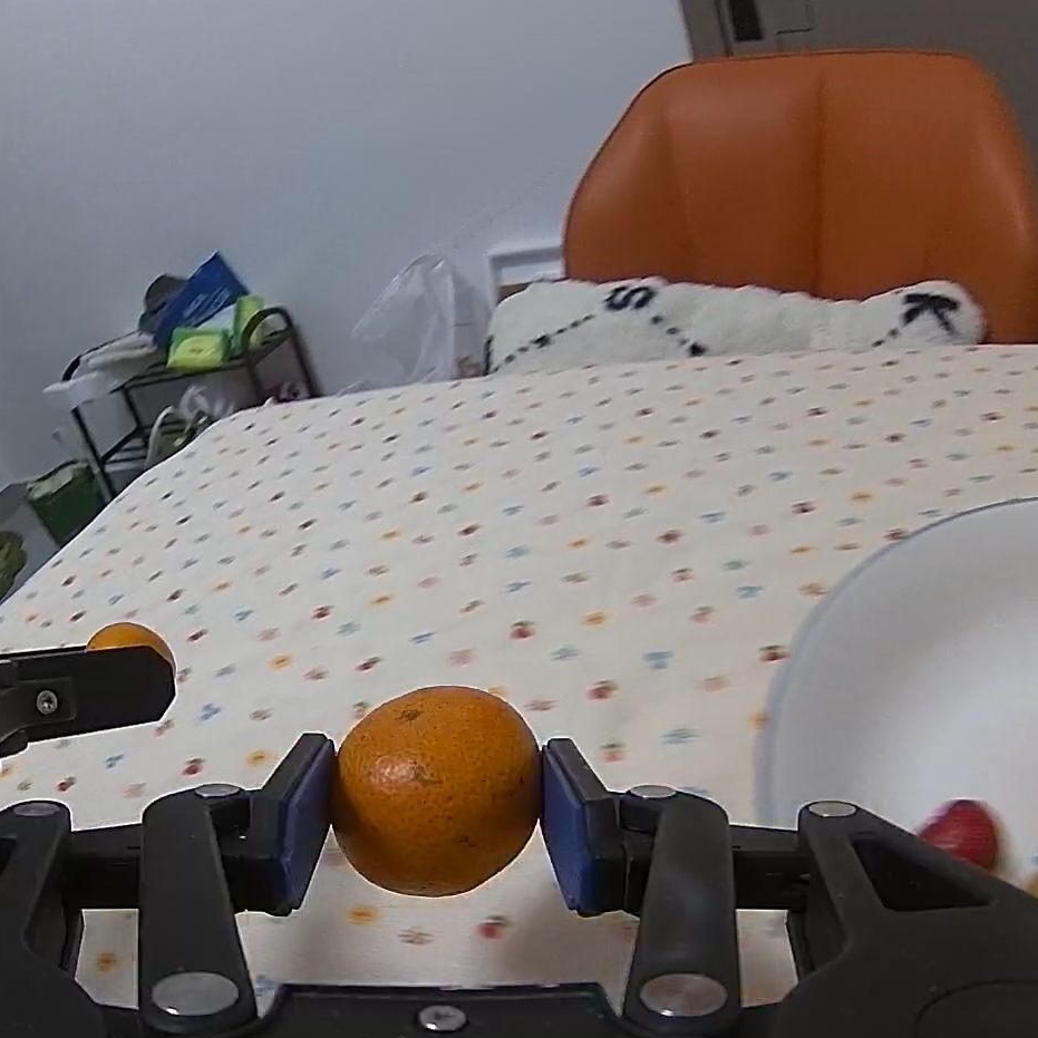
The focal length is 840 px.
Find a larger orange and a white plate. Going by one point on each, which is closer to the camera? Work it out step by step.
Larger orange: at (438, 773), depth ~ 12.5 cm
White plate: at (933, 677), depth ~ 20.0 cm
Depths: 12.5 < 20.0
Closer: larger orange
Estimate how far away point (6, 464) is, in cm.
256.0
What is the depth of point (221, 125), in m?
1.664
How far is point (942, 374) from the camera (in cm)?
36.9
